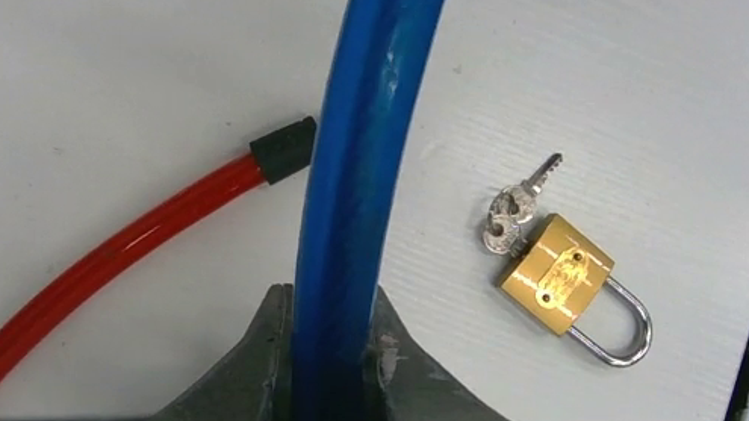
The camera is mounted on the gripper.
How broad is the small brass padlock at x=554, y=280?
(A) 2.3 in
(B) 3.9 in
(C) 0.8 in
(D) 1.4 in
-> D
What's the depth to the small brass padlock at x=554, y=280?
(A) 3.0 in
(B) 9.7 in
(C) 1.7 in
(D) 5.4 in
-> B
